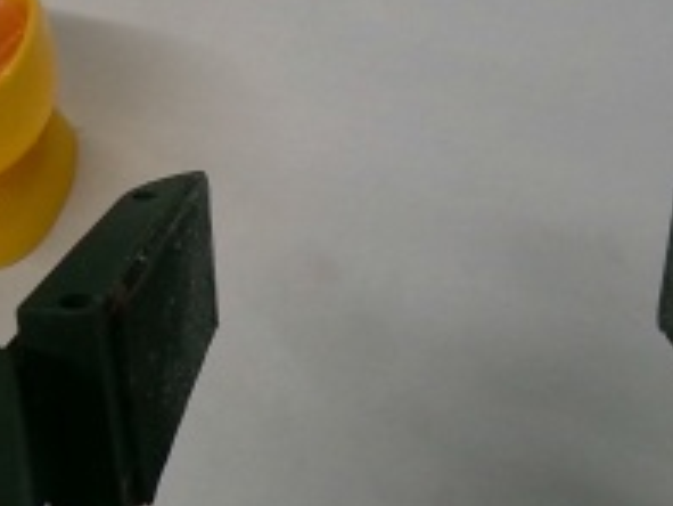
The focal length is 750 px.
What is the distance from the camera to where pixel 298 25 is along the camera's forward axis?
0.712 feet

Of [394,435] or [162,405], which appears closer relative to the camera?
[162,405]

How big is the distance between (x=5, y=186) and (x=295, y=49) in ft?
0.28

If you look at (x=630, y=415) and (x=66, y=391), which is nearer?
(x=66, y=391)

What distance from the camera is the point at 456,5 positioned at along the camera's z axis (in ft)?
0.68

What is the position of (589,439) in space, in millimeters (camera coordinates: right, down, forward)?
(49, 36, 144)

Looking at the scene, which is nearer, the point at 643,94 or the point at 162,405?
the point at 162,405

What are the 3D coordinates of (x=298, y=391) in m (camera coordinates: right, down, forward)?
(-0.008, 0.029, 0.162)

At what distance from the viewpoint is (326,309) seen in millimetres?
170

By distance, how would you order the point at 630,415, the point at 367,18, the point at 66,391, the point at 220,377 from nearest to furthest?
the point at 66,391 < the point at 630,415 < the point at 220,377 < the point at 367,18

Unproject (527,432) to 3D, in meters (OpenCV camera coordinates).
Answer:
(0.038, 0.035, 0.148)

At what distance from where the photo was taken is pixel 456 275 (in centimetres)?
16.7

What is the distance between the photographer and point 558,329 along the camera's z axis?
15.6 cm

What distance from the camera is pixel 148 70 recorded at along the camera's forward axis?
0.724 ft

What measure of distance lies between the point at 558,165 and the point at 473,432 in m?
0.07

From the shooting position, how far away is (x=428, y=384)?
6.17 inches

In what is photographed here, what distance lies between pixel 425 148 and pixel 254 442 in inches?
3.19

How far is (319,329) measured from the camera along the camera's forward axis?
16.8cm

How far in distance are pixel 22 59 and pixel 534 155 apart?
116 mm

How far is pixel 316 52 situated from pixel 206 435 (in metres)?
0.11

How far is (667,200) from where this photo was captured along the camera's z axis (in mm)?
165

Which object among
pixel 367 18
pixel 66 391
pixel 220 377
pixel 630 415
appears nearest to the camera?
pixel 66 391

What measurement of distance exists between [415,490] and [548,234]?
63 mm
